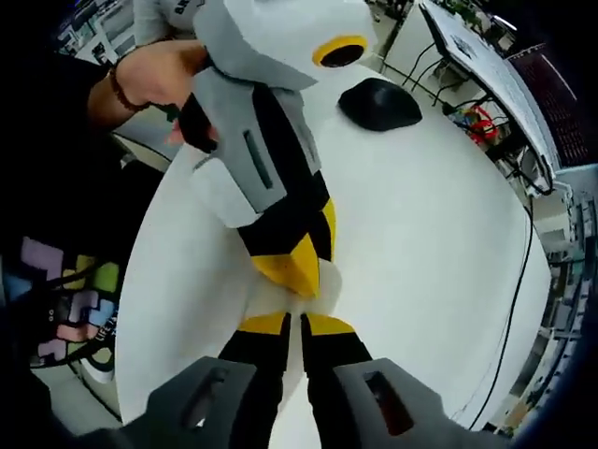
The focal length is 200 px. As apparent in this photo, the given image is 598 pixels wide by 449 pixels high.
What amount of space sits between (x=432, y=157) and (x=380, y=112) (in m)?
0.08

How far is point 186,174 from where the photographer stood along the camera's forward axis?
15.2cm

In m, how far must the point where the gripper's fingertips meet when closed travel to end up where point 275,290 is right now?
0.03

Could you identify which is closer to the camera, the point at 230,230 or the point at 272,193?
the point at 272,193

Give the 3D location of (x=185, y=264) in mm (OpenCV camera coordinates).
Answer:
(-92, 33, 141)

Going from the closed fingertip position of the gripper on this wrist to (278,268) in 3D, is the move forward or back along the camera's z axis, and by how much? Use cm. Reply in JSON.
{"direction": "back", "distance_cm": 3.3}

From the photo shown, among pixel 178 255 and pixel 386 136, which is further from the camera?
pixel 386 136

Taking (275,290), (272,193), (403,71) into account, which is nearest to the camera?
(272,193)

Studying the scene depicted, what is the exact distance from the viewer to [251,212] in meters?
0.07

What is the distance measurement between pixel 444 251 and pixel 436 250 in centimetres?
1.2

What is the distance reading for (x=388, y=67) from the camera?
1.05 m

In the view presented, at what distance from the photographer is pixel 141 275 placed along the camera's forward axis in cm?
13.5

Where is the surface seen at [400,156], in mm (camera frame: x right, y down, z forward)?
(105, -69, 170)

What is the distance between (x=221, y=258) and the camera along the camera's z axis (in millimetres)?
144

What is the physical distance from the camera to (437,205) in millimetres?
167

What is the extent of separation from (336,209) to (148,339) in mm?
219

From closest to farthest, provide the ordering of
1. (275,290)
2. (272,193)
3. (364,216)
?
(272,193) < (275,290) < (364,216)

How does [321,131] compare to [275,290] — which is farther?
[321,131]

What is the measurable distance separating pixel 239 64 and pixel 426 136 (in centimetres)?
22.3

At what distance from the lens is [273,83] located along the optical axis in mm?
74

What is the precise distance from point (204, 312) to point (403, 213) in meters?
0.19

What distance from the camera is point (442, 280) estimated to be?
0.16m

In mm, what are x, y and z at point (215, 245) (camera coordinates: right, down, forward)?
(-64, 17, 145)

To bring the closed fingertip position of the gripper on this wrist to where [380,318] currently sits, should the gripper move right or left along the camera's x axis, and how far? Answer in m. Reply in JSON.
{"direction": "right", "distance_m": 0.063}

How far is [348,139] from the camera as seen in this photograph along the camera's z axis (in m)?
0.17

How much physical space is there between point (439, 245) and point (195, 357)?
25.8cm

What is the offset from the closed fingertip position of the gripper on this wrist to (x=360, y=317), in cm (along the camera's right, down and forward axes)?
(4.2, 2.3, 1.9)
